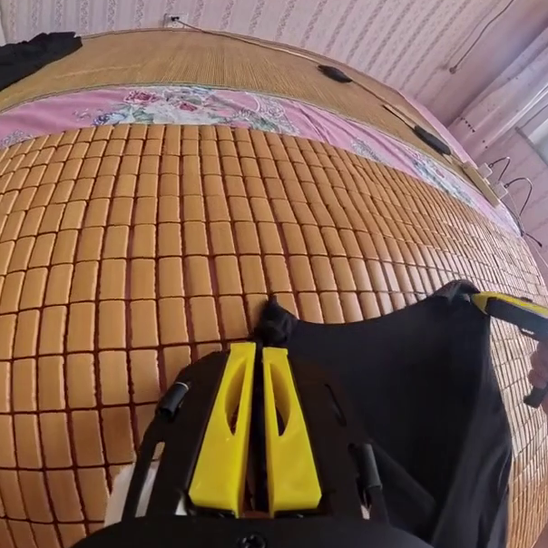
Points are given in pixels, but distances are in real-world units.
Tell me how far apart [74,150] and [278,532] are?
0.373 meters

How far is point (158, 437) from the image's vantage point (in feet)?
0.204

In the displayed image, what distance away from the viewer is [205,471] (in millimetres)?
53

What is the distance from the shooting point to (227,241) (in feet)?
0.726

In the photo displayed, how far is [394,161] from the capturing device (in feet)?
1.536

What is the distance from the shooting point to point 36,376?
0.375 ft

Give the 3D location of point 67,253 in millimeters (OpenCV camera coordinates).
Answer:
(-164, -27, 169)

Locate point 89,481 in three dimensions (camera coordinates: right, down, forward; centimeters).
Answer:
(-11.5, 11.7, 9.3)

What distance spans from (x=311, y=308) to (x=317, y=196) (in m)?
0.150

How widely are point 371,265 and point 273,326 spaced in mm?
145

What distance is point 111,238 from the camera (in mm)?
188

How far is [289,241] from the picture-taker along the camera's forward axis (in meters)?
0.245

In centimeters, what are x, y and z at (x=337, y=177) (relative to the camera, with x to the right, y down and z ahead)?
(8.5, -13.4, 34.0)

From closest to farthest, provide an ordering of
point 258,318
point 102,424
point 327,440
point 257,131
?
point 327,440, point 102,424, point 258,318, point 257,131

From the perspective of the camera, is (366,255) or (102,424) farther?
(366,255)

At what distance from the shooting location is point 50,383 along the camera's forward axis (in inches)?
4.56

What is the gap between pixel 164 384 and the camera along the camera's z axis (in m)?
0.144

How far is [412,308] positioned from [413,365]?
0.220 ft

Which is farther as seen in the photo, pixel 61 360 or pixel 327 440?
pixel 61 360

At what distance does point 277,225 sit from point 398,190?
268 millimetres

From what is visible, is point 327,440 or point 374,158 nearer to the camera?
point 327,440

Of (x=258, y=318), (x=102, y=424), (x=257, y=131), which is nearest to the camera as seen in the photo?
(x=102, y=424)

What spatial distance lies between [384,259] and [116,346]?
0.908 feet
